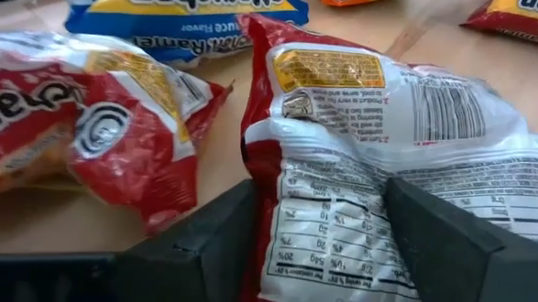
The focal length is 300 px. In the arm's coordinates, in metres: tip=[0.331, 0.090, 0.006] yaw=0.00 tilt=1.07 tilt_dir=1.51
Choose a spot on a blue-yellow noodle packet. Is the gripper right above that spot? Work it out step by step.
Blue-yellow noodle packet: at (170, 10)
Where the gripper would land: (323, 191)
Error right in the image ≈ -0.070 m
Error up in the image ≈ 0.075 m
Image right, in the arm's axes = (cos(yaw), sin(yaw)) = (cos(0.00), sin(0.00)) = (1.000, 0.000)
Image up, in the arm's axes = (-sin(yaw), cos(yaw)) = (0.000, 1.000)
Move = error right * image right + error up * image up = -0.070 * (1.000, 0.000) + 0.075 * (0.000, 1.000) = (-0.070, 0.075) m
Goal = tip + move = (0.331, 0.090) + (-0.070, 0.075) = (0.261, 0.165) m
Distance to move = sqrt((-0.070)^2 + 0.075^2) = 0.103 m
Lined up (within 0.02 m)? 0.103 >= 0.02, so no
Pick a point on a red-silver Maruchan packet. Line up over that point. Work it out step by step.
Red-silver Maruchan packet: at (359, 119)
Where the gripper would land: (323, 191)
Error right in the image ≈ 0.008 m
Error up in the image ≈ 0.010 m
Image right, in the arm's axes = (cos(yaw), sin(yaw)) = (cos(0.00), sin(0.00)) = (1.000, 0.000)
Image up, in the arm's axes = (-sin(yaw), cos(yaw)) = (0.000, 1.000)
Move = error right * image right + error up * image up = 0.008 * (1.000, 0.000) + 0.010 * (0.000, 1.000) = (0.008, 0.010) m
Goal = tip + move = (0.331, 0.090) + (0.008, 0.010) = (0.339, 0.100) m
Distance to move = sqrt(0.008^2 + 0.010^2) = 0.013 m
Already lined up (within 0.02 m)? 0.013 < 0.02, so yes
